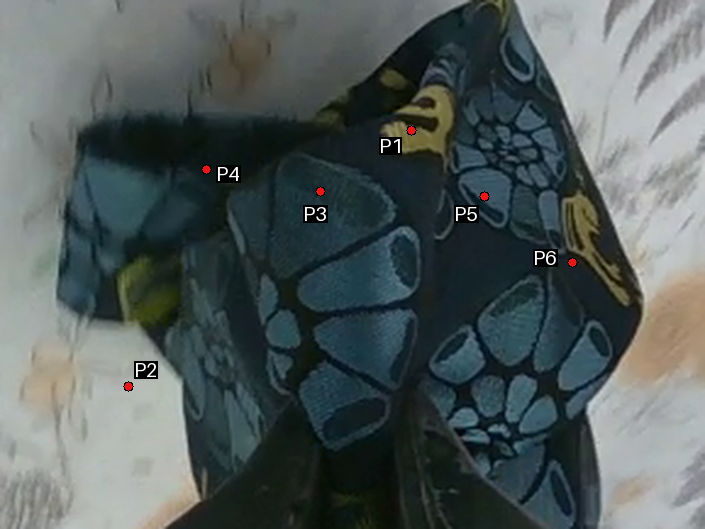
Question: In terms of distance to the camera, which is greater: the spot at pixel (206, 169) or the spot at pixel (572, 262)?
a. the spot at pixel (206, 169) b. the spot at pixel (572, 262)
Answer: a. the spot at pixel (206, 169)

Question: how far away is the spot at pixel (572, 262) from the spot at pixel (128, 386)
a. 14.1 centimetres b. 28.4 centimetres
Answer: a. 14.1 centimetres

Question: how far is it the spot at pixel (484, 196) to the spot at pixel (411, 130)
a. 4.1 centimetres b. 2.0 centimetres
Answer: b. 2.0 centimetres

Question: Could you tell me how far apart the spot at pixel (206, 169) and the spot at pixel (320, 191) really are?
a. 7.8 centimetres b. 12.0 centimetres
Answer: a. 7.8 centimetres

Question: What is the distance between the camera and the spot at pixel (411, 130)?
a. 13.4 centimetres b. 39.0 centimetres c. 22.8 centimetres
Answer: a. 13.4 centimetres

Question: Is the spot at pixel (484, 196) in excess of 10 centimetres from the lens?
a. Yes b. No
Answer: a. Yes

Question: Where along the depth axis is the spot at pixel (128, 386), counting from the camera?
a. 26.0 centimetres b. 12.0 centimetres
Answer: a. 26.0 centimetres

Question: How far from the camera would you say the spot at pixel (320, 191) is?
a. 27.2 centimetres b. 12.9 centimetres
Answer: b. 12.9 centimetres

